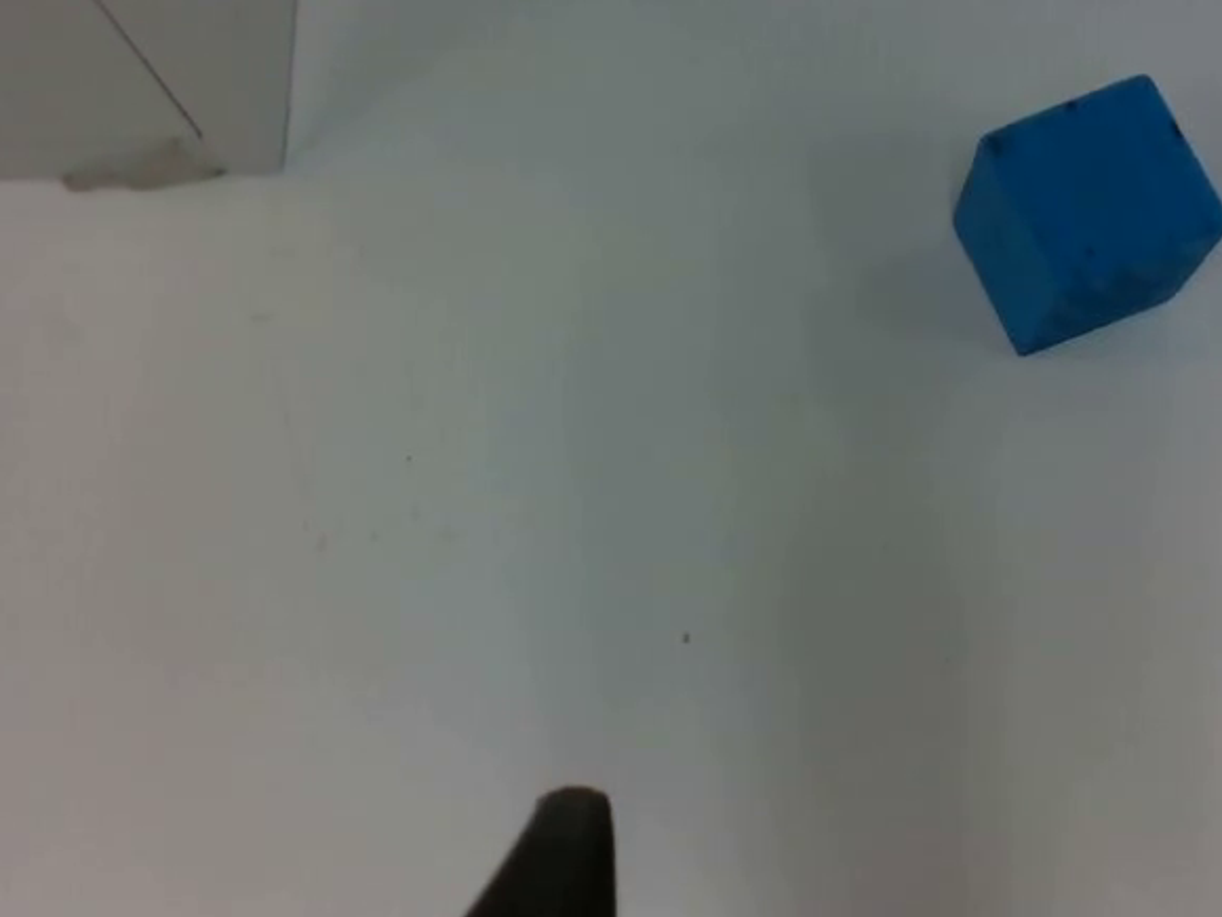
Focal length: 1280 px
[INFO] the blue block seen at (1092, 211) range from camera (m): 0.340
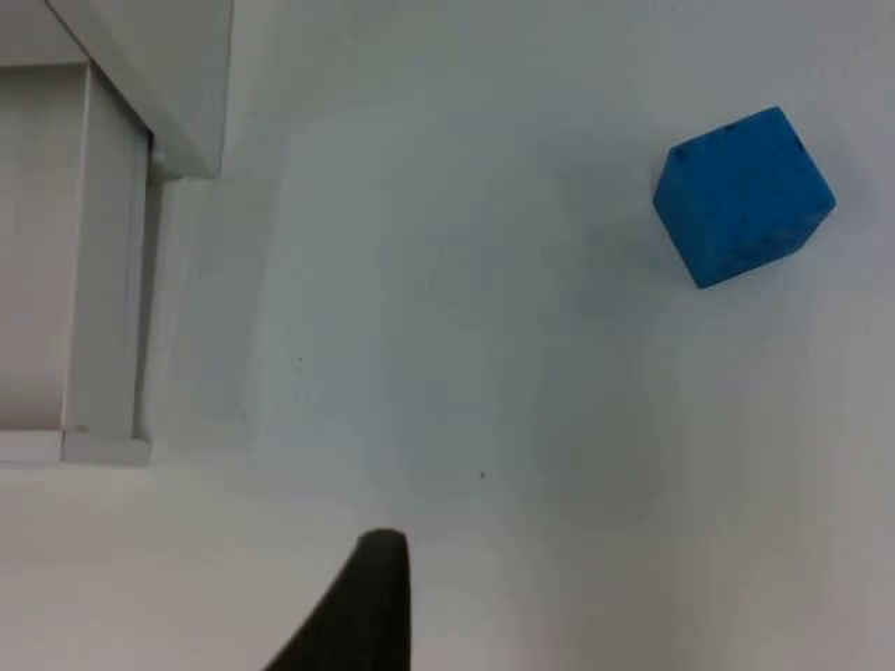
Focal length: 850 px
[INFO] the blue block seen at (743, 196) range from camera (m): 0.346
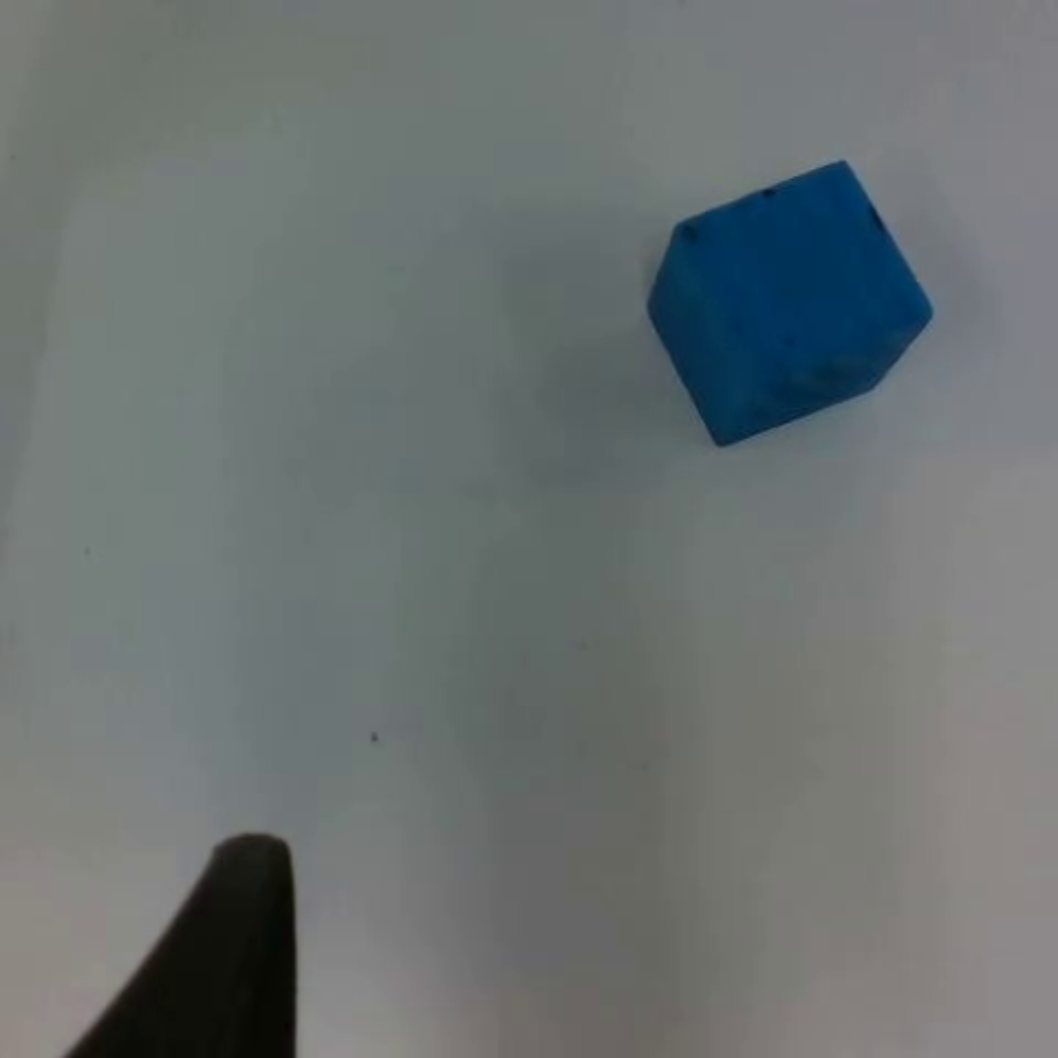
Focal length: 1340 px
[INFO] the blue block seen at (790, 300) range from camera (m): 0.346
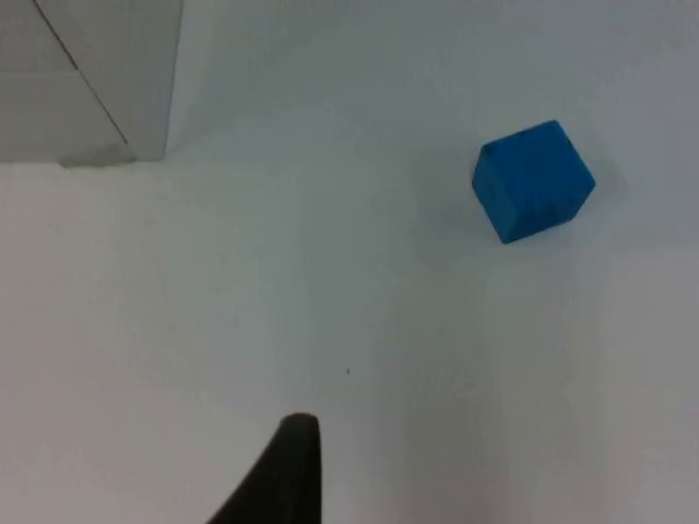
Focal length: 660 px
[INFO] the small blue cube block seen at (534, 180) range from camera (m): 0.388
